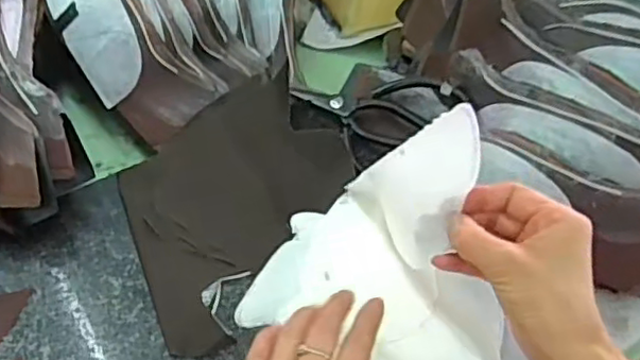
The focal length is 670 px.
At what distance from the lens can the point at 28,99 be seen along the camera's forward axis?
0.49m

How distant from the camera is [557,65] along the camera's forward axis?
1.776ft

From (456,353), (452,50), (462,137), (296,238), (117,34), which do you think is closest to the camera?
(462,137)

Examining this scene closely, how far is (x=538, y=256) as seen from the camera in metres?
0.40

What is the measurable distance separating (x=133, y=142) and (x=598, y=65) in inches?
15.50

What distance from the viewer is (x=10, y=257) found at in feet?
1.61

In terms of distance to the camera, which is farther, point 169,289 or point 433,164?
point 169,289

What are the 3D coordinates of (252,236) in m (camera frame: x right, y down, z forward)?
(-0.053, 0.044, 0.515)

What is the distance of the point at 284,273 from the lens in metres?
0.50

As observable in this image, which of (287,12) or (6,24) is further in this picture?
(287,12)

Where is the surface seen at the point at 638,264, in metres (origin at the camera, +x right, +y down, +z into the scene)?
(0.231, 0.063, 0.522)

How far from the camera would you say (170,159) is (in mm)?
554

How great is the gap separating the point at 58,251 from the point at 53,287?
33 millimetres

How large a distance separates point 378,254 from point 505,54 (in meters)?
0.20

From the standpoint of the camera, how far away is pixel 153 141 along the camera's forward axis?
582mm

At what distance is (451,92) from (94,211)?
0.32 meters

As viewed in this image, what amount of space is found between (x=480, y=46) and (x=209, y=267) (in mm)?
301

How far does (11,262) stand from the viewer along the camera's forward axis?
1.597ft

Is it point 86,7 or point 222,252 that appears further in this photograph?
point 86,7

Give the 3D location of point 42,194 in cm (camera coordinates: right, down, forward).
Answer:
(-20.8, 1.1, 47.9)

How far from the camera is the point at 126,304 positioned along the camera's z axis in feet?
1.56

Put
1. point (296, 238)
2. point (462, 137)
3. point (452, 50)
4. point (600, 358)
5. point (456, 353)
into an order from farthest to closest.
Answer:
point (452, 50) → point (296, 238) → point (456, 353) → point (462, 137) → point (600, 358)

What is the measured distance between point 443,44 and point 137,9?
11.05 inches
